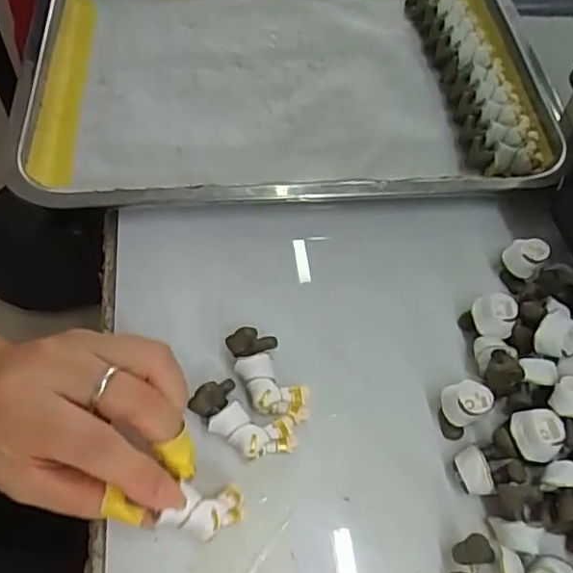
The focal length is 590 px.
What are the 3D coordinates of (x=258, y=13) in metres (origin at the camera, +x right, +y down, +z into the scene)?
(-0.022, -0.212, 0.460)

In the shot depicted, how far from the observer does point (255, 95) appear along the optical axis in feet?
1.357

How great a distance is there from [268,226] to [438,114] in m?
0.147

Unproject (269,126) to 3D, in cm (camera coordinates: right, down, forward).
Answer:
(-1.2, -10.5, 39.0)

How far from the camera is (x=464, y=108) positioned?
1.263ft

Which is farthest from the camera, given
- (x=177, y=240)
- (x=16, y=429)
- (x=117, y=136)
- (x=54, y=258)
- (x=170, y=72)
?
(x=54, y=258)

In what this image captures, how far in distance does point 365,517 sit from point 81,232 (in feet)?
4.069

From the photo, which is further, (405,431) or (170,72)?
(170,72)

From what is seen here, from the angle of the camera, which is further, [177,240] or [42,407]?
[177,240]

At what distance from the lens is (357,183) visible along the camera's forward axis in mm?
347

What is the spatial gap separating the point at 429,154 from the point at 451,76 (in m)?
0.063

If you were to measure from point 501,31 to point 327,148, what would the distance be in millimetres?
169

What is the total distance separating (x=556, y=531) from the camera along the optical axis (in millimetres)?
265

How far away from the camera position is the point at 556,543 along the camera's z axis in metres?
0.265

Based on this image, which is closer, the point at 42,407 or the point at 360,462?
the point at 42,407

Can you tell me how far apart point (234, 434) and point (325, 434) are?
0.047 m

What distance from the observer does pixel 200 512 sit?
0.240 m

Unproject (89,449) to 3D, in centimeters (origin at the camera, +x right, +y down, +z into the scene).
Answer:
(-7.2, 5.9, 21.4)

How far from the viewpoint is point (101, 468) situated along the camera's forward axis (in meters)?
0.217

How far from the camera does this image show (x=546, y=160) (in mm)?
376

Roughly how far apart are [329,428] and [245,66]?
27.5 centimetres

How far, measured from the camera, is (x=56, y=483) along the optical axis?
0.237 metres

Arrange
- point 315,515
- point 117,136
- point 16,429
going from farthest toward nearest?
point 117,136 → point 315,515 → point 16,429
